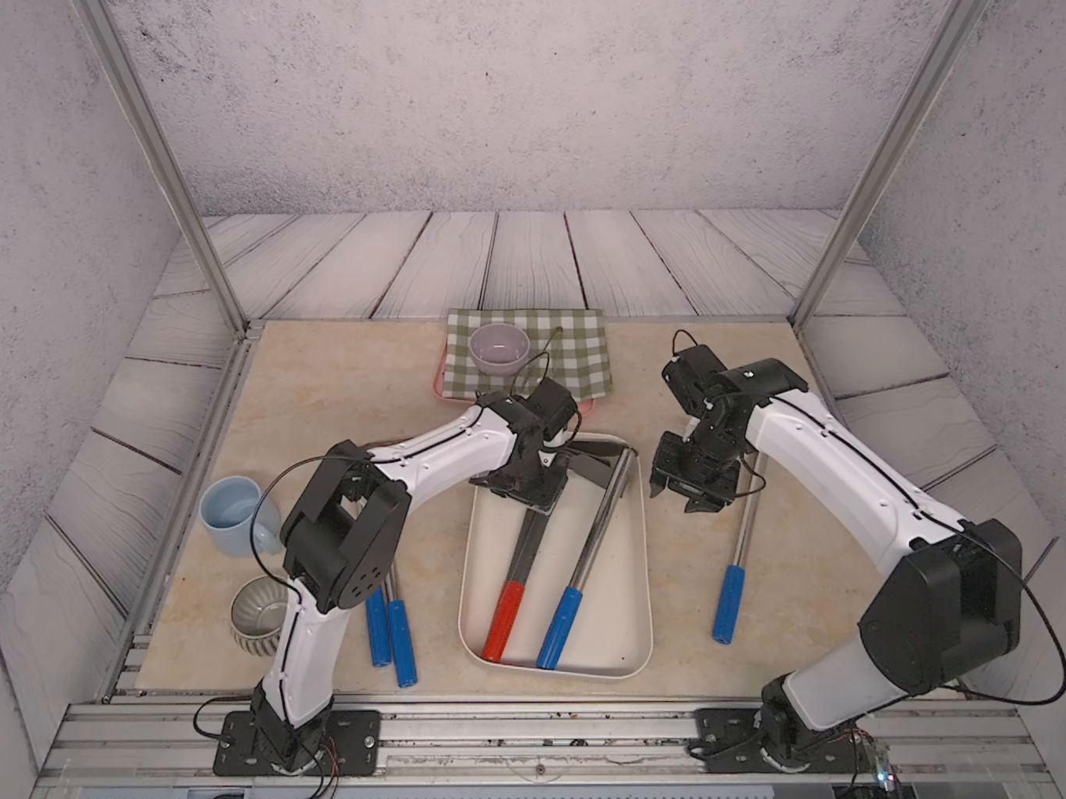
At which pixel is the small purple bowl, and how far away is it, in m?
(491, 346), 1.140 m
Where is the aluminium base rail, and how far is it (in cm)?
(935, 742), 75.9 cm
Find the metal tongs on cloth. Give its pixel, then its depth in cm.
(557, 333), 118.7 cm
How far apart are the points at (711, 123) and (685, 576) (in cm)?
71.4
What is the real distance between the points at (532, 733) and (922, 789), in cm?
47.5
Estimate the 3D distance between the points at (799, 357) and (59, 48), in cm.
131.6
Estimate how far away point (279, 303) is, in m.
1.24
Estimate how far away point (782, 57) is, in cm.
88.0
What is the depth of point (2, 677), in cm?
66.8
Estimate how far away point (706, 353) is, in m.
0.69
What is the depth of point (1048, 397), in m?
0.72
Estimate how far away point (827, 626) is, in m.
0.84
